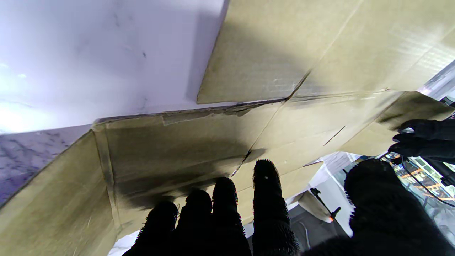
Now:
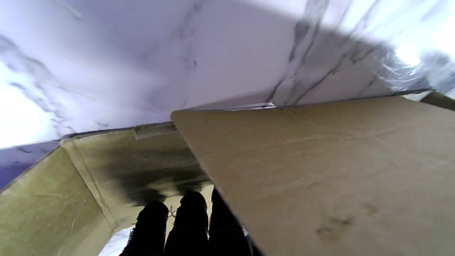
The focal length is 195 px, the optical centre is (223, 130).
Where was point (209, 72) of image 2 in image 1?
[165, 66]
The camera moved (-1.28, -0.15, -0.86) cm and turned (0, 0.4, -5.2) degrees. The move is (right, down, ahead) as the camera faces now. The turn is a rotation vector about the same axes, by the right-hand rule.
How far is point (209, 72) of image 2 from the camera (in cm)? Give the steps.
In image 1: (165, 66)
Lens distortion: small
Without the rotation = (165, 66) rotated by (0, -0.4, 5.2) degrees = (170, 61)
Shift in x = 170 - 209 = -39 px
Pixels from centre = 170 - 223 = -53 px
Depth = (focal length × move right - pixels from centre × move ahead) / shift = (195 × (-1.28) - (-53) × (-0.86)) / (-39) = (-249.6 - 45.58) / (-39) = -295.18 / (-39) = 7.6 cm
